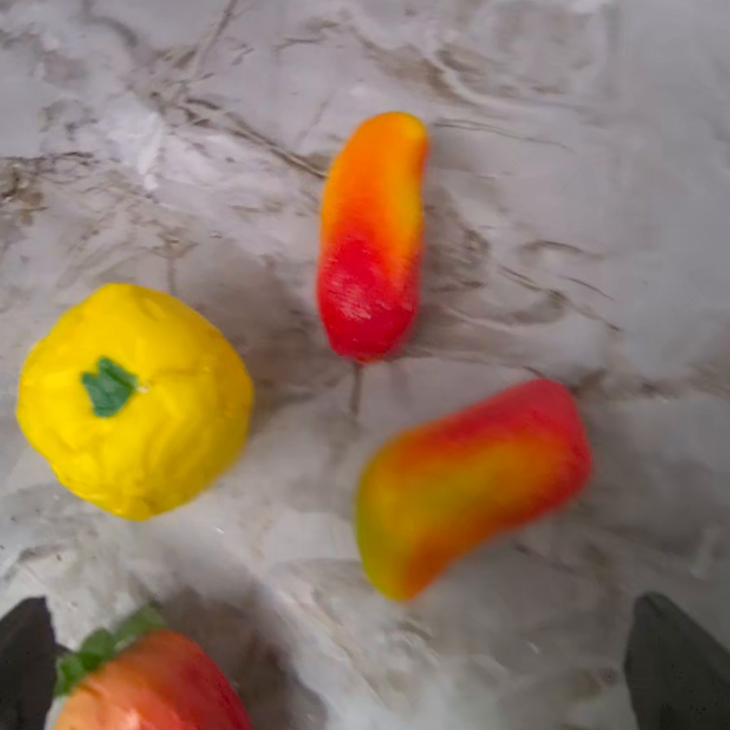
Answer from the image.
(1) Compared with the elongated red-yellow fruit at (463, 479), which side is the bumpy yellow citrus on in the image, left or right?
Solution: Left
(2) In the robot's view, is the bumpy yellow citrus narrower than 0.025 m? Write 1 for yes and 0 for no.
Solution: 0
